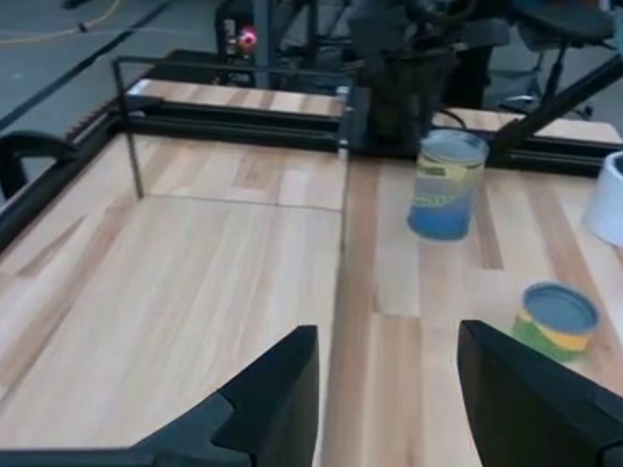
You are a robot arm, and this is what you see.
**Question:** What depth would a depth sensor at the camera report for the can near (x=556, y=319), in centimeters? Tell me briefly.
**Answer:** Close to 43.7cm.

**Question:** Do we move right or left to line up with the can near (x=556, y=319)? Tell me briefly.
**Answer:** Right, judging by the image.

